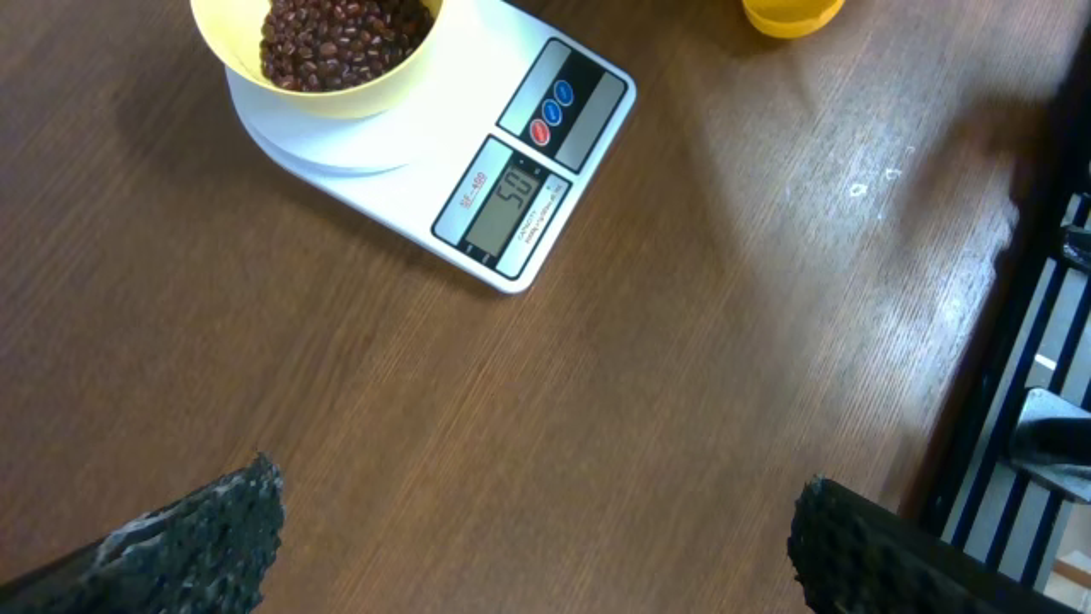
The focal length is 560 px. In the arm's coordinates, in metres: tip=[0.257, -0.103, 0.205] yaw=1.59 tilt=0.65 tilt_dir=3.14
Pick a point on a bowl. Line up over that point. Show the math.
Bowl: pixel (362, 96)
Going straight down, the gripper lands at: (537, 443)
Gap right in the picture ≈ -0.084 m
Gap up in the picture ≈ 0.162 m
Picture right, in the arm's axes = (cos(yaw), sin(yaw)) = (cos(1.59), sin(1.59)) = (-0.019, 1.000)
Picture up, in the arm's axes = (-sin(yaw), cos(yaw)) = (-1.000, -0.019)
Move = gap right * picture right + gap up * picture up = -0.084 * (-0.019, 1.000) + 0.162 * (-1.000, -0.019) = (-0.160, -0.087) m
Goal = tip + move = (0.257, -0.103) + (-0.160, -0.087) = (0.097, -0.190) m
Length of the move = sqrt((-0.160)^2 + (-0.087)^2) = 0.182 m
Lined up to begin with (within 0.02 m)? 0.182 >= 0.02, so no
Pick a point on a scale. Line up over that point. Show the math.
Scale: pixel (464, 167)
Going straight down, the gripper lands at: (537, 443)
Gap right in the picture ≈ -0.042 m
Gap up in the picture ≈ 0.151 m
Picture right, in the arm's axes = (cos(yaw), sin(yaw)) = (cos(1.59), sin(1.59)) = (-0.019, 1.000)
Picture up, in the arm's axes = (-sin(yaw), cos(yaw)) = (-1.000, -0.019)
Move = gap right * picture right + gap up * picture up = -0.042 * (-0.019, 1.000) + 0.151 * (-1.000, -0.019) = (-0.150, -0.045) m
Goal = tip + move = (0.257, -0.103) + (-0.150, -0.045) = (0.107, -0.148) m
Length of the move = sqrt((-0.150)^2 + (-0.045)^2) = 0.157 m
Lined up to begin with (within 0.02 m)? 0.157 >= 0.02, so no
